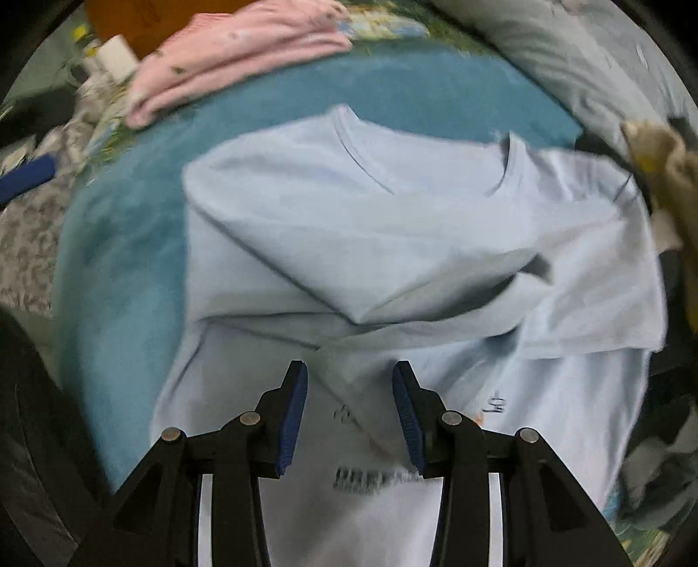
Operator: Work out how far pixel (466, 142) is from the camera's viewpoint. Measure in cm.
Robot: 18.1 cm
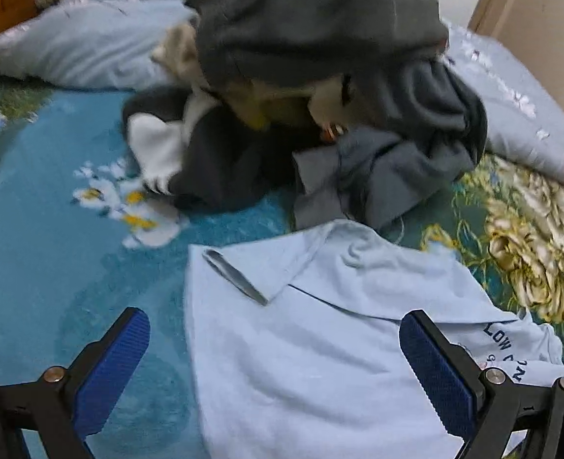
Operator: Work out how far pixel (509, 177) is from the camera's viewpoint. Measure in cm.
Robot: 46.7 cm
